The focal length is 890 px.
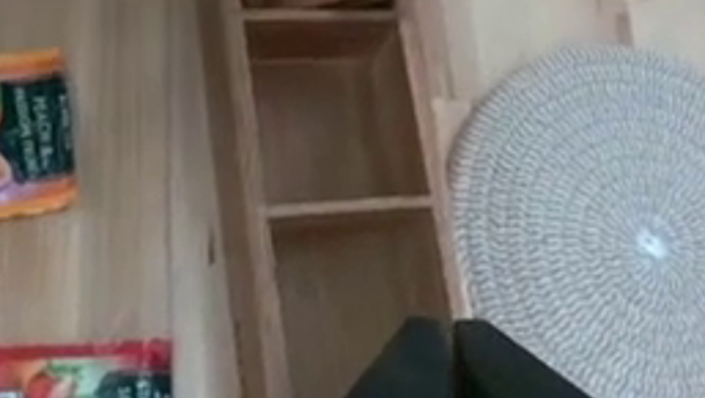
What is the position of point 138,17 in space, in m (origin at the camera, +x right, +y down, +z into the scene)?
(-0.089, -0.075, 0.371)

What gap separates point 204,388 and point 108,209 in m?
0.08

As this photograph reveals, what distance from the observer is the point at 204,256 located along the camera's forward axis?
1.147ft

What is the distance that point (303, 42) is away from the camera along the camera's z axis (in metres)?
0.36

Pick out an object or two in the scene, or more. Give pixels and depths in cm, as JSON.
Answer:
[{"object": "round woven mat", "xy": [648, 248], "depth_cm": 40.3}, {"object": "wooden tray", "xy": [256, 218], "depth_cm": 31.2}]

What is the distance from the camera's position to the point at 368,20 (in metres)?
0.35

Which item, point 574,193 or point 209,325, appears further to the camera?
point 574,193

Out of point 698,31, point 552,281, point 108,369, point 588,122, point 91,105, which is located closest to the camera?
point 108,369

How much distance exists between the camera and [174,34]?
37.4cm

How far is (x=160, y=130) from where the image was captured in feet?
1.18

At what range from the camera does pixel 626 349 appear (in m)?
0.38

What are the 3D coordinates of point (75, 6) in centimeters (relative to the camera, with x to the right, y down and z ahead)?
(-11.3, -7.8, 36.4)

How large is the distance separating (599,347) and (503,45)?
0.481ft

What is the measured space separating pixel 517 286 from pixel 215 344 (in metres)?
0.13

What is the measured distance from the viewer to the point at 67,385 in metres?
0.32

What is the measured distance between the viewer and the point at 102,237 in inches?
13.38

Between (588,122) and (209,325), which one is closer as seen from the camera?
(209,325)

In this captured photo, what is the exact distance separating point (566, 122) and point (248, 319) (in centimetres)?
18.2
